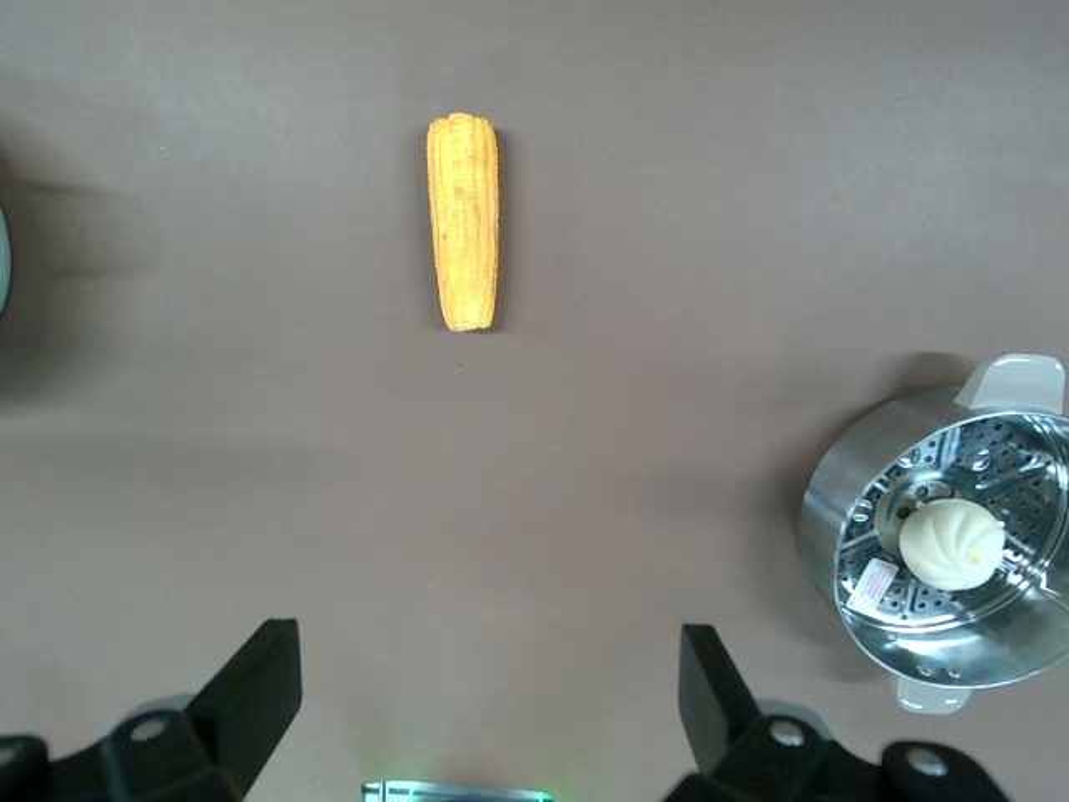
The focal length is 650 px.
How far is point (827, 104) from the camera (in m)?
0.482
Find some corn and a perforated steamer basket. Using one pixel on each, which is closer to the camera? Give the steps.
Corn: at (461, 142), depth ≈ 44.8 cm
Perforated steamer basket: at (986, 443), depth ≈ 54.1 cm
Depths: 44.8 < 54.1
Answer: corn
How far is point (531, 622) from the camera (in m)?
0.600
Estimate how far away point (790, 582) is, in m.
0.588
